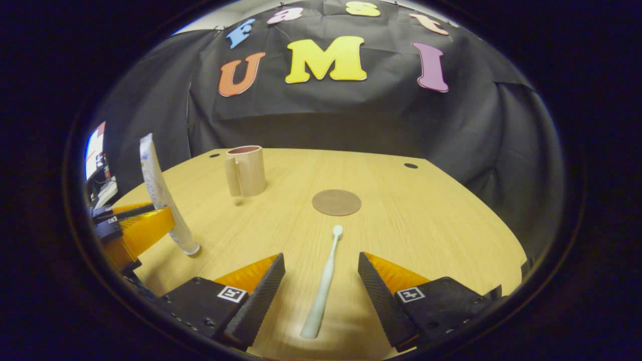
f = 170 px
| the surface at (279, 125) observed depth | 0.679 m. |
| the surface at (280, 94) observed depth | 0.603 m. |
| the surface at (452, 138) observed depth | 0.510 m. |
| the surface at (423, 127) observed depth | 0.539 m. |
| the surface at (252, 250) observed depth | 0.191 m. |
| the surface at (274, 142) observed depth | 0.732 m. |
